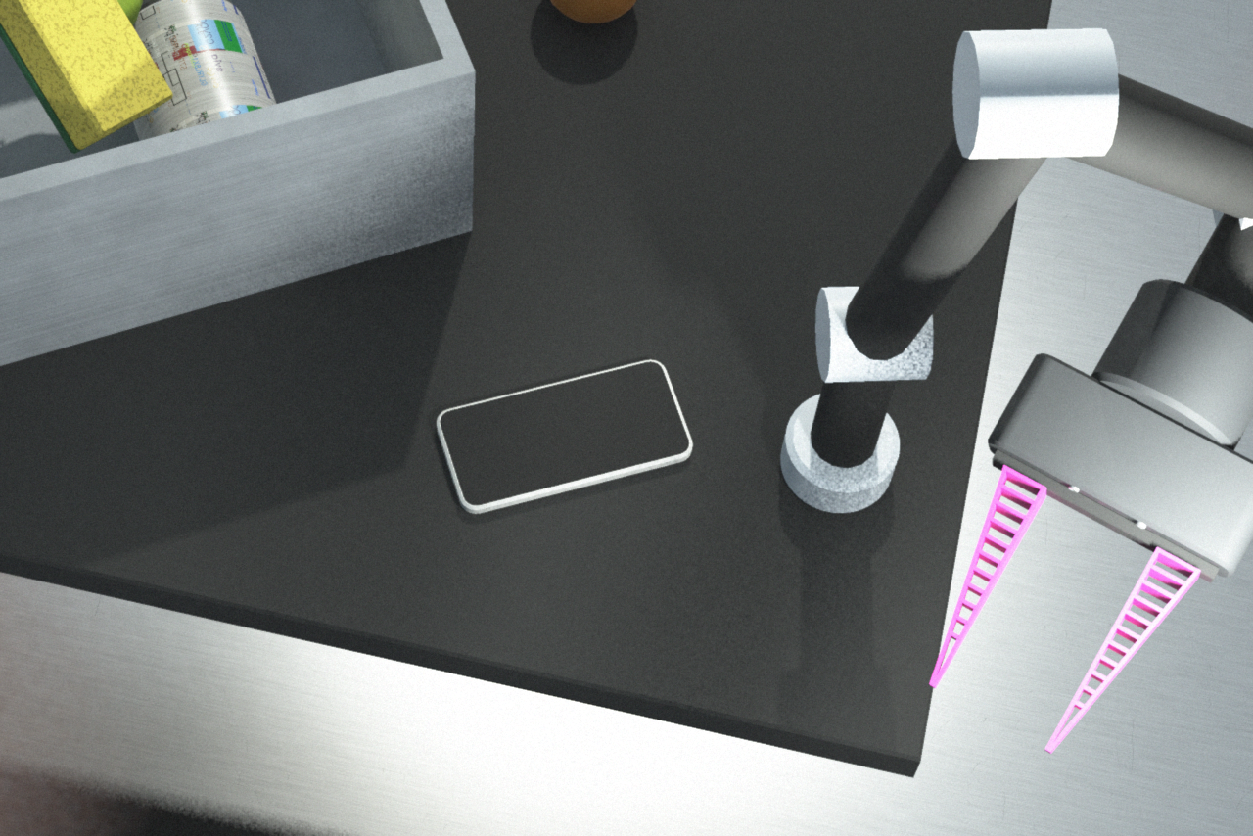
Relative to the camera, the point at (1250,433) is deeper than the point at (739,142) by 0.77 m.
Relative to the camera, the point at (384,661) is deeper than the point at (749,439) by 0.71 m.
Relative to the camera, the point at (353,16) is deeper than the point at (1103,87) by 0.67 m.
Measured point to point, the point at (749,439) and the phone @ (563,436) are 0.11 m apart.
